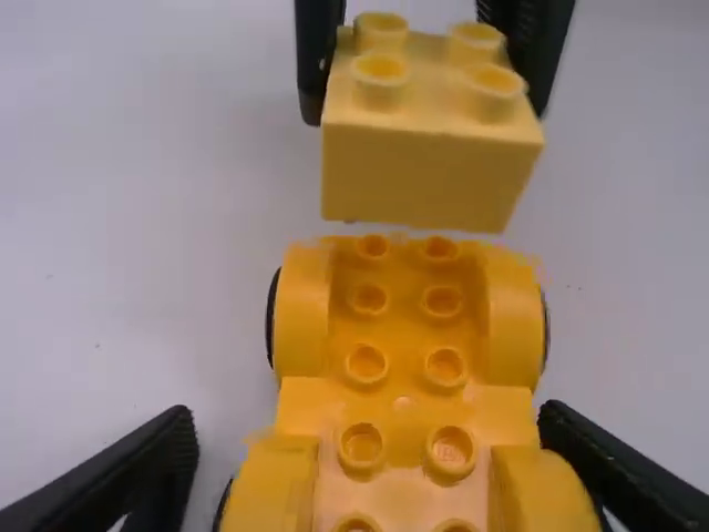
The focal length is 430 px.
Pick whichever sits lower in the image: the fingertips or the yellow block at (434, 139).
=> The fingertips
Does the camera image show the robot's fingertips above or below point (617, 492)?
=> Above
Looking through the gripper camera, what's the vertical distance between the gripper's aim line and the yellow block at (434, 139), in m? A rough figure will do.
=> Up by 0.06 meters
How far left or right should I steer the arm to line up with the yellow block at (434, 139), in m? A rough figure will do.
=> Right by 0.01 meters
